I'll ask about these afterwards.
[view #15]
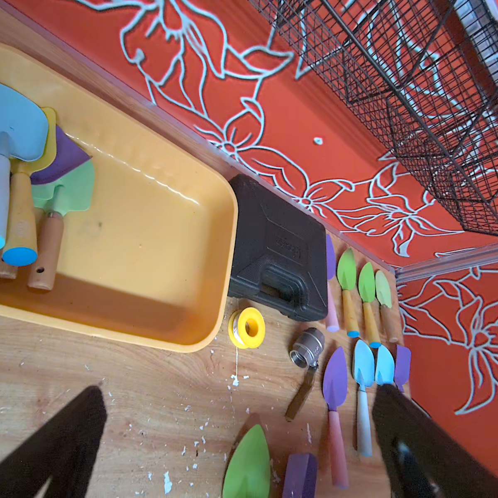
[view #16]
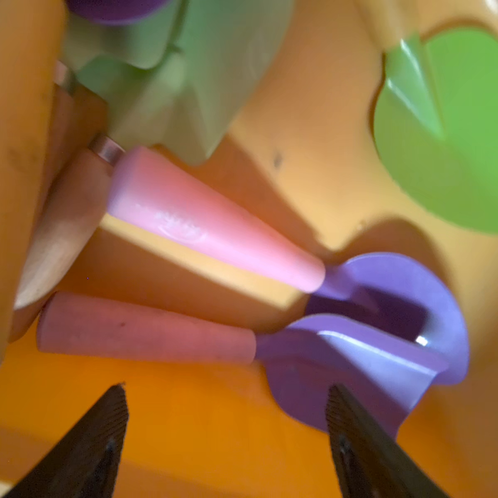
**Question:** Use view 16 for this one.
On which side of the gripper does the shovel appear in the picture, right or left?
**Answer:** right

